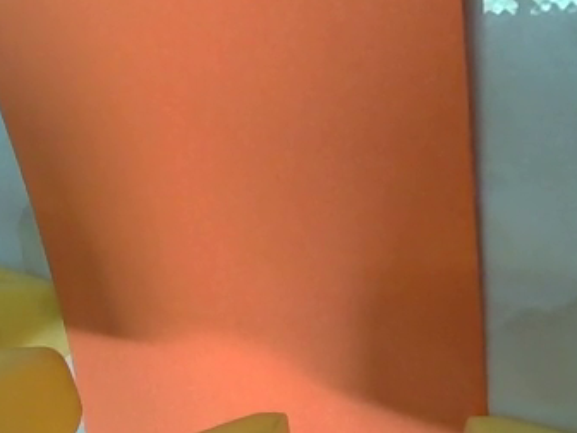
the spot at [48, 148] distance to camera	13.7 cm.
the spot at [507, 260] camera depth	8.0 cm.
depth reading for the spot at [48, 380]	12.3 cm.
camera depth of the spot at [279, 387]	11.5 cm.
